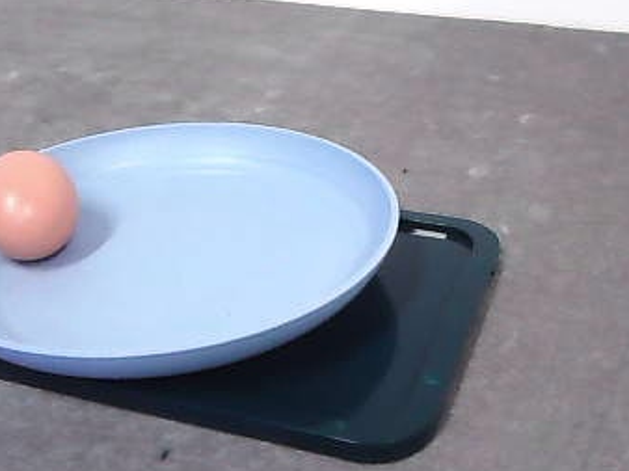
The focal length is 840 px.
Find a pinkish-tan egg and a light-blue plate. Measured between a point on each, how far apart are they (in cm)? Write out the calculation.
Pinkish-tan egg: pixel (25, 196), depth ~ 35.2 cm
Light-blue plate: pixel (224, 237), depth ~ 38.7 cm
Offset in the image plane ~ 7.8 cm
Depth offset = 38.7 - 35.2 = 3.5 cm
Total distance = sqrt(offset in the image plane**2 + depth offset**2) = sqrt(7.8**2 + 3.5**2) = 8.5 cm
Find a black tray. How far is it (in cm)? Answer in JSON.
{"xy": [360, 390], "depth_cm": 30.9}
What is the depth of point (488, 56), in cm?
62.4
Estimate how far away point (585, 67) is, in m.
0.60
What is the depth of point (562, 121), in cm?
52.7
